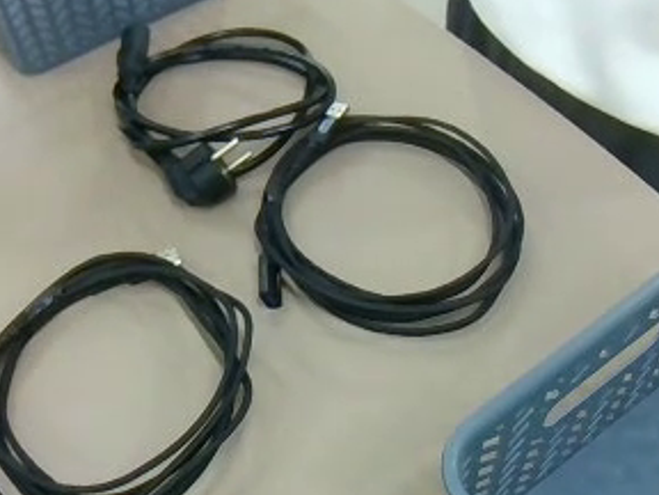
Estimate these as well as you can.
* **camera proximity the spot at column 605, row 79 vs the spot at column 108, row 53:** spot at column 605, row 79
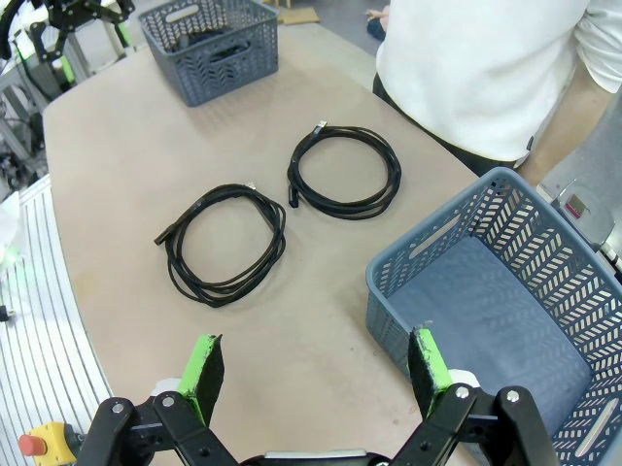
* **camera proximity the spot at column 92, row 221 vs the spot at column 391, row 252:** spot at column 391, row 252
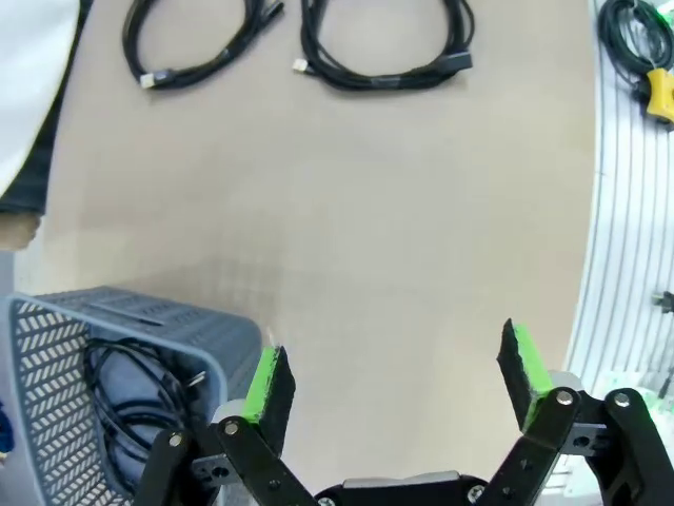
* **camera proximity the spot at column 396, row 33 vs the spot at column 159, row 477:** spot at column 159, row 477
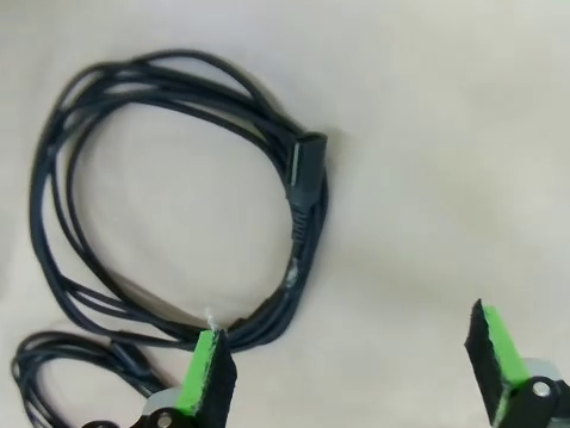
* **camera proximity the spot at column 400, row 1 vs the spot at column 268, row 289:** spot at column 400, row 1
